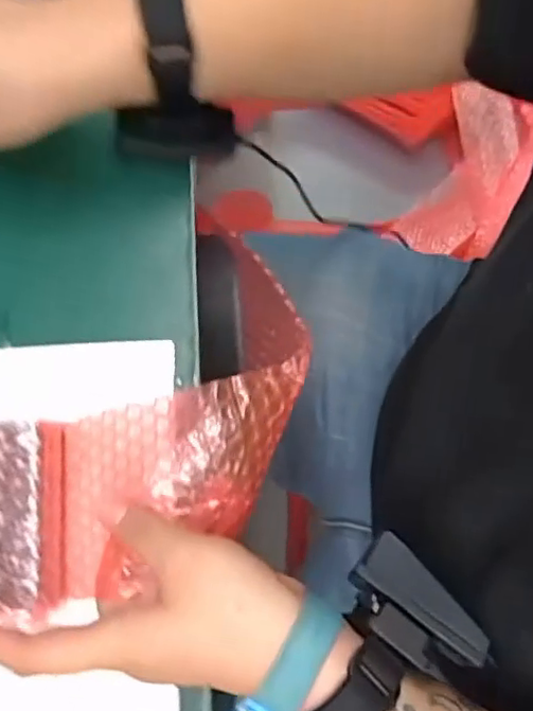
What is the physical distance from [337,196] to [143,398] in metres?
0.916

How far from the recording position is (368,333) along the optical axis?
49.8 cm

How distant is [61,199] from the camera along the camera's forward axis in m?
0.409

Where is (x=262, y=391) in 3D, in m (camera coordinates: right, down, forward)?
(-0.001, 0.020, 0.334)

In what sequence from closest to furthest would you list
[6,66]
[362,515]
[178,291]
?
[6,66] → [178,291] → [362,515]

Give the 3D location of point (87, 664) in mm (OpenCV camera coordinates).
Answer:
(-78, 139, 287)

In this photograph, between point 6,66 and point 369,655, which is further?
point 6,66

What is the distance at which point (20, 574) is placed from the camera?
334mm

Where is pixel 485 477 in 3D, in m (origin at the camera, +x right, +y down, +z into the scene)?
(0.102, 0.058, 0.293)

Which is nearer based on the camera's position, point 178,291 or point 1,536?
point 1,536

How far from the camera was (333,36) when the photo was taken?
359 mm

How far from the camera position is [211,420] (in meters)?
0.330

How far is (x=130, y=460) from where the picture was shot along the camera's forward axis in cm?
33.9

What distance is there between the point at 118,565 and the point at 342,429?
232 mm

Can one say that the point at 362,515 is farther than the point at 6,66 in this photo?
Yes

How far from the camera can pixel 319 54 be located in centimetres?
36.6

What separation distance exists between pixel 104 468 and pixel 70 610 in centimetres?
7.4

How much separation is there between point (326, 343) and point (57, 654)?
306mm

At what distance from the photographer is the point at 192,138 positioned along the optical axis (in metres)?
0.380

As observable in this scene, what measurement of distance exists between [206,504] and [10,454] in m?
0.108

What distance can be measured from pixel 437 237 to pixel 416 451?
76.4cm

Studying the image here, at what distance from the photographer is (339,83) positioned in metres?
0.379

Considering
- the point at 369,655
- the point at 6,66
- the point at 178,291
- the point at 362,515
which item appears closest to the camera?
the point at 369,655
